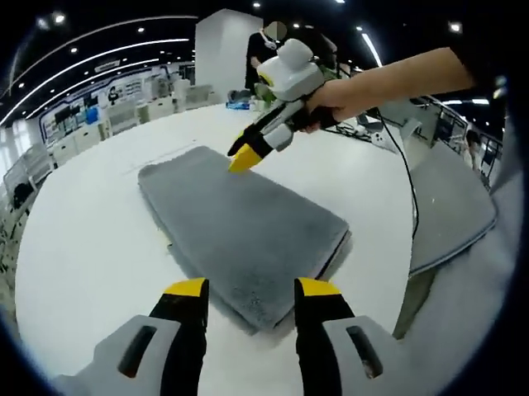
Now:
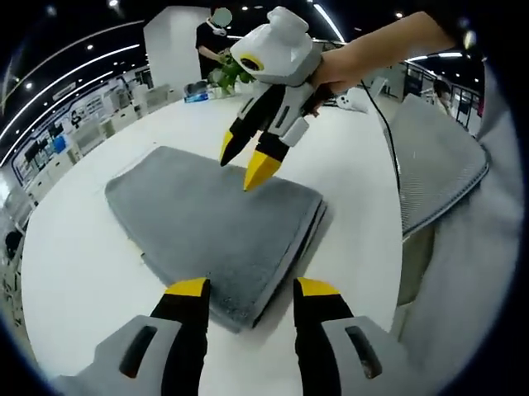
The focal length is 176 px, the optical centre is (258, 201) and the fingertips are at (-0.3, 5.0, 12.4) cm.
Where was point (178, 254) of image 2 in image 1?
[210, 253]
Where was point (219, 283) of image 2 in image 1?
[244, 285]
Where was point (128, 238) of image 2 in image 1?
[158, 226]
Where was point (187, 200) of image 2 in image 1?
[225, 204]
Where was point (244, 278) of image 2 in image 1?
[268, 284]
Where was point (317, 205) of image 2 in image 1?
[344, 233]
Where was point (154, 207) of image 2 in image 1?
[190, 203]
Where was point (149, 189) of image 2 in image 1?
[186, 184]
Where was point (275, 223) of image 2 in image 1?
[303, 241]
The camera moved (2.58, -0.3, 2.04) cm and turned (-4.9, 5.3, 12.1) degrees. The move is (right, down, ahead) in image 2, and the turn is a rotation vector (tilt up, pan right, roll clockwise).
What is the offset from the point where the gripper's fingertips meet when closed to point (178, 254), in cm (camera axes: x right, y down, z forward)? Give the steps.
In image 1: (210, 253)
Lens distortion: too large to triangulate
Estimated depth ≈ 16.7 cm
Right of the camera ≈ -8.5 cm
Down from the camera ≈ 5.7 cm
From the fingertips = (right, down, depth) - fingertips = (-8.5, 5.7, 16.7) - (-0.3, 5.0, 12.4) = (-8.2, 0.7, 4.3) cm
Would the fingertips close on that exact spot? no
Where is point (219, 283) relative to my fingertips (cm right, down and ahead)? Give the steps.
In image 1: (244, 285)
Lens distortion: too large to triangulate
Estimated depth ≈ 14.1 cm
Right of the camera ≈ -3.5 cm
Down from the camera ≈ 7.3 cm
From the fingertips = (right, down, depth) - fingertips = (-3.5, 7.3, 14.1) - (-0.3, 5.0, 12.4) = (-3.2, 2.3, 1.7) cm
Would the fingertips close on that exact spot? no
